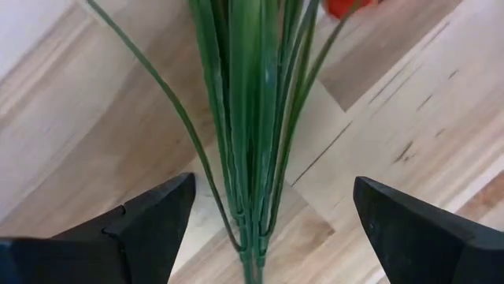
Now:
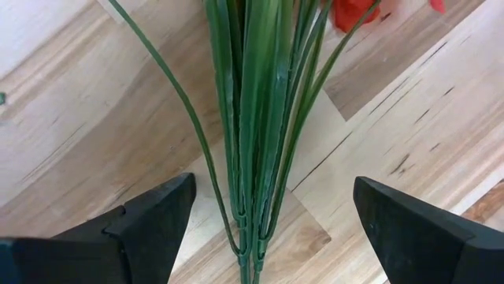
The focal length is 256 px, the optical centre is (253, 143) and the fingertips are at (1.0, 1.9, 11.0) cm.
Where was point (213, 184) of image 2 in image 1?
[210, 184]
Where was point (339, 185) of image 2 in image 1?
[340, 177]
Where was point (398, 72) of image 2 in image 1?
[398, 58]
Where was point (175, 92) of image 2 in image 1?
[164, 94]
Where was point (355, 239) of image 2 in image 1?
[359, 231]
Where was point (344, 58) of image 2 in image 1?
[340, 46]
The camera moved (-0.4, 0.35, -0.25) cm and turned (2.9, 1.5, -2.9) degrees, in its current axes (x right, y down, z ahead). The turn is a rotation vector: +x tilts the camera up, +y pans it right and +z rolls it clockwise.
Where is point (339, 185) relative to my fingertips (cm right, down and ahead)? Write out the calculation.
Same point in image 1: (340, 177)
Lens distortion: small
Without the rotation = (340, 177) rotated by (-2.9, -1.5, 2.9) degrees = (331, 194)
Shift in y = 194 - 185 = 9 px, too small to triangulate
Depth ≈ 11.3 cm
Right of the camera = (x - centre x) · depth / focal length = (339 - 253) · 11.3 / 256 = 3.8 cm
Down from the camera = (y - centre y) · depth / focal length = (185 - 143) · 11.3 / 256 = 1.9 cm
Offset = (right, down, depth) - fingertips = (3.8, 1.9, 11.3) - (1.0, 1.9, 11.0) = (2.8, 0.0, 0.3) cm
Between the fingers? maybe
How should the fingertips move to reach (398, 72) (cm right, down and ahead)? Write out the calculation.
Same point in image 1: (398, 58)
Lens distortion: small
Without the rotation = (398, 58) rotated by (-2.9, -1.5, 2.9) degrees = (391, 80)
Shift in y = 80 - 72 = 8 px, too small to triangulate
Depth ≈ 10.6 cm
Right of the camera = (x - centre x) · depth / focal length = (398 - 253) · 10.6 / 256 = 6.0 cm
Down from the camera = (y - centre y) · depth / focal length = (72 - 143) · 10.6 / 256 = -2.9 cm
Offset = (right, down, depth) - fingertips = (6.0, -2.9, 10.6) - (1.0, 1.9, 11.0) = (5.0, -4.8, -0.4) cm
Between the fingers? no
